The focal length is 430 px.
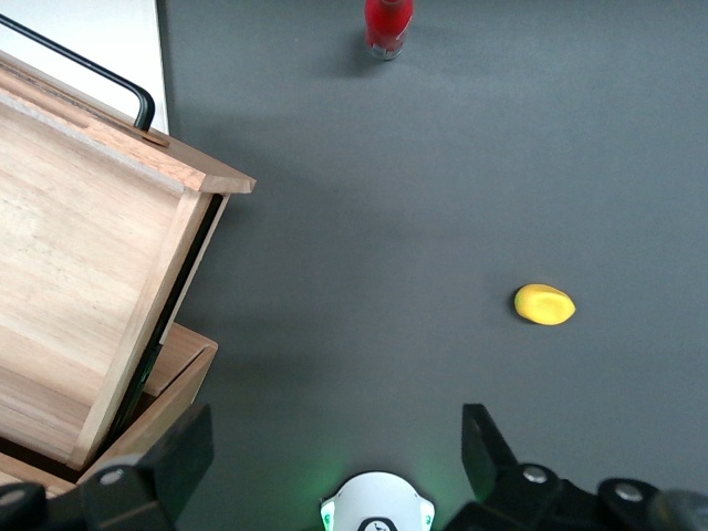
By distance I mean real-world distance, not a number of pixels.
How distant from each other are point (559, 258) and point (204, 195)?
507 millimetres

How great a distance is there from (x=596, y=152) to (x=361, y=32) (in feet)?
1.20

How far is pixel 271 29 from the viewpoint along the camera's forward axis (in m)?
0.56

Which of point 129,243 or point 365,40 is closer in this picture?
point 129,243

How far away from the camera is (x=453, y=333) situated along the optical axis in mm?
652

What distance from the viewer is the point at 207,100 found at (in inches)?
22.99

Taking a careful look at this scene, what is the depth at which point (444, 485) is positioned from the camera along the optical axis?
0.71 metres

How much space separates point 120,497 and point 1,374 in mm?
467

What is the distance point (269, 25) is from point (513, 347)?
0.58 metres

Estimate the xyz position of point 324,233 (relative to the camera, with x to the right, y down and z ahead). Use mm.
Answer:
(-50, -46, 622)

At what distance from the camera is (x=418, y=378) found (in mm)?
669

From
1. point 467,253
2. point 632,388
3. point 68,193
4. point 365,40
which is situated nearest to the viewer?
point 68,193

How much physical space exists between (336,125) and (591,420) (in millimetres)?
608

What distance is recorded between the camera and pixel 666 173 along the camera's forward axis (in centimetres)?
59.9

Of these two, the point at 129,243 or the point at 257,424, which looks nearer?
the point at 129,243

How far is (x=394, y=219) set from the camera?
0.62 metres

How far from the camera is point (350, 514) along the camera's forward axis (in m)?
0.65

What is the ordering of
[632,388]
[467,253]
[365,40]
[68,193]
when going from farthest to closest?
1. [632,388]
2. [467,253]
3. [365,40]
4. [68,193]

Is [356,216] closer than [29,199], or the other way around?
[29,199]

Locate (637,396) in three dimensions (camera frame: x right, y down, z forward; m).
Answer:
(0.443, 0.208, 0.672)

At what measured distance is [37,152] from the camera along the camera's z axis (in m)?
0.40

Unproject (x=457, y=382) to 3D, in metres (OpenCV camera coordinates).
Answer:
(0.154, 0.183, 0.669)

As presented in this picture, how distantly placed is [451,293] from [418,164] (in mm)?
197
